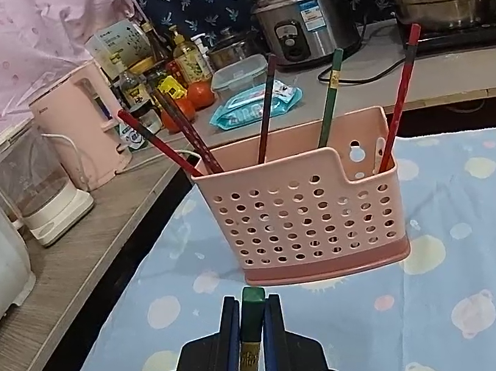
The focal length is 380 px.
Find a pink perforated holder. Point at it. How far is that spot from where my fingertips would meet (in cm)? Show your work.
Where the fingertips would meet: at (254, 320), depth: about 12.9 cm
Pink perforated holder: at (308, 214), depth: about 34.5 cm
Ahead = object depth - fingertip depth = 34.5 - 12.9 = 21.6 cm
Right of the fingertips: about 5.1 cm
Down from the fingertips: about -3.8 cm
Distance = sqrt(ahead^2 + right^2 + down^2) = sqrt(21.6^2 + 5.1^2 + (-3.8)^2) = 22.5 cm
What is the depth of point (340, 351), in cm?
30.9
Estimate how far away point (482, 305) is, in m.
0.28
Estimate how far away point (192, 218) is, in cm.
57.2
